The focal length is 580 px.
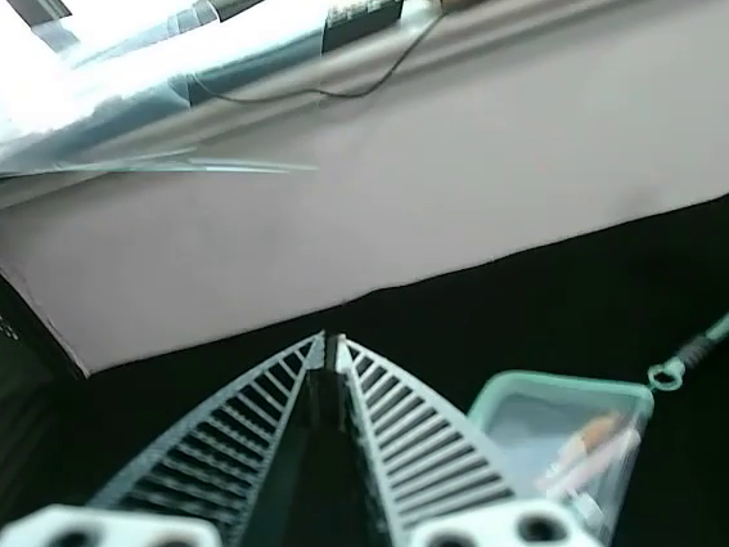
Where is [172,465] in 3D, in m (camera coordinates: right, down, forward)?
(-0.030, 0.030, 0.094)

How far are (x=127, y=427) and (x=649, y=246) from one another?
0.559 m

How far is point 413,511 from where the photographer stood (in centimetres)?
8.6

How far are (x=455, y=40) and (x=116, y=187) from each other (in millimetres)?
365

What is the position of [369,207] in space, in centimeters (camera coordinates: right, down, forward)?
(0.6, -7.1, 63.0)

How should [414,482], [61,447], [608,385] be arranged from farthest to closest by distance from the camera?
[61,447], [608,385], [414,482]

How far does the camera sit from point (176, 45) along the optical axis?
0.532m

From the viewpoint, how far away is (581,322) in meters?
0.517

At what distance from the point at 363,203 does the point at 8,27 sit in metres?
0.365

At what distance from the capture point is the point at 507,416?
1.520ft

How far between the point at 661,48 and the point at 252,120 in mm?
388

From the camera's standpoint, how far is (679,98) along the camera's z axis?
0.573m

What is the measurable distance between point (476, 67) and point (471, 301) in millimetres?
225

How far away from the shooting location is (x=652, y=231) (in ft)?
1.936

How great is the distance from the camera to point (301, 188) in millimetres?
609

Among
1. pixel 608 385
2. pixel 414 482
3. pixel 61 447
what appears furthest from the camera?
pixel 61 447

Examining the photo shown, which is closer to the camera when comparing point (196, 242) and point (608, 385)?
point (608, 385)

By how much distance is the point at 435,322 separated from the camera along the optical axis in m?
0.578

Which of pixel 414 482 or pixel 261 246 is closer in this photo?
pixel 414 482

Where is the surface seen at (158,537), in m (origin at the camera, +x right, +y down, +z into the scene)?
(-0.026, 0.033, 0.074)

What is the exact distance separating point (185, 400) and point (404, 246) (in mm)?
288

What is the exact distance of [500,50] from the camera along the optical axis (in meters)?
0.535

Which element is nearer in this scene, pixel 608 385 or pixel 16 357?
pixel 608 385
